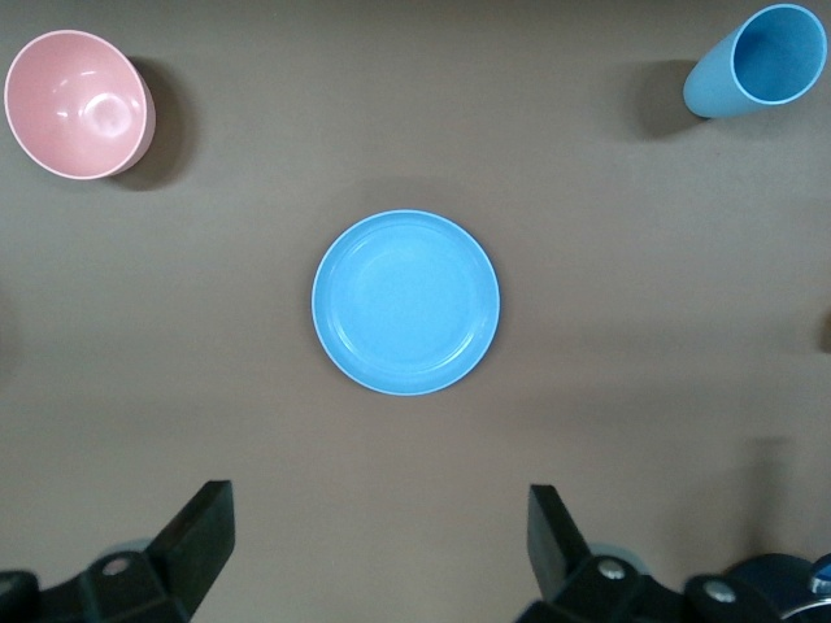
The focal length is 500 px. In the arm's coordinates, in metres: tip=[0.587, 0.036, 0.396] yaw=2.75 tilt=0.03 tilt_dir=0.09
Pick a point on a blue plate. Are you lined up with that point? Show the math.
Blue plate: pixel (405, 292)
Spot straight below the gripper: (414, 321)
Error right in the picture: about -0.009 m
Error up in the picture: about 0.032 m
Picture right, in the arm's axes = (cos(yaw), sin(yaw)) = (cos(2.75), sin(2.75)) = (-0.924, 0.382)
Picture up, in the arm's axes = (-sin(yaw), cos(yaw)) = (-0.382, -0.924)
Move = error right * picture right + error up * picture up = -0.009 * (-0.924, 0.382) + 0.032 * (-0.382, -0.924) = (-0.004, -0.033) m
Goal = tip + move = (0.587, 0.036) + (-0.004, -0.033) = (0.583, 0.003) m
Distance to move = sqrt((-0.004)^2 + (-0.033)^2) = 0.033 m
Lined up (within 0.02 m)? 0.033 >= 0.02, so no
